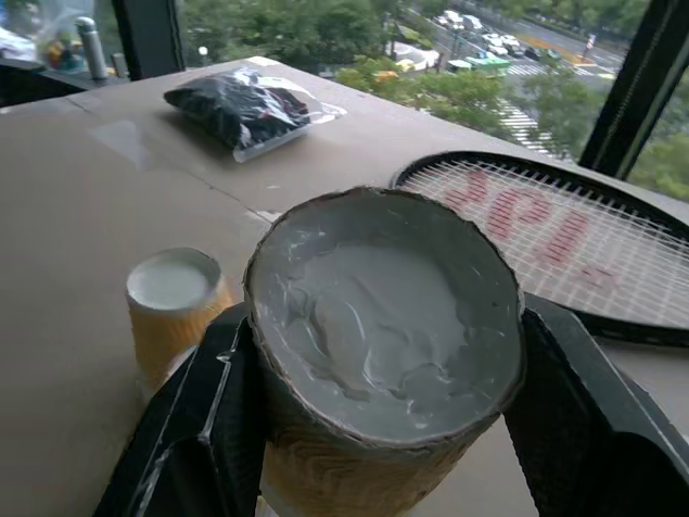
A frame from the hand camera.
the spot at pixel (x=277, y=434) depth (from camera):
8.0 cm.
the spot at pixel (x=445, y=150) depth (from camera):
55.1 cm.
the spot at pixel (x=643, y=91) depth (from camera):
72.4 cm.
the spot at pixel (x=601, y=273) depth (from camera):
37.4 cm.
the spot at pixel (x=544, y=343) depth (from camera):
7.4 cm.
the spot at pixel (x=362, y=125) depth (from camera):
61.2 cm.
